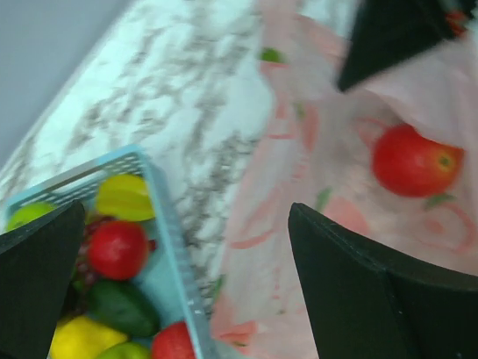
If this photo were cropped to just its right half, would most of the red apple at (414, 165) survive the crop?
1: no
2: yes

2

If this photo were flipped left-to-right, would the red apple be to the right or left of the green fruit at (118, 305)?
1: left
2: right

1

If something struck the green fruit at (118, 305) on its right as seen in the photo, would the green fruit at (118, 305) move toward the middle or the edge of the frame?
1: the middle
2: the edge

2

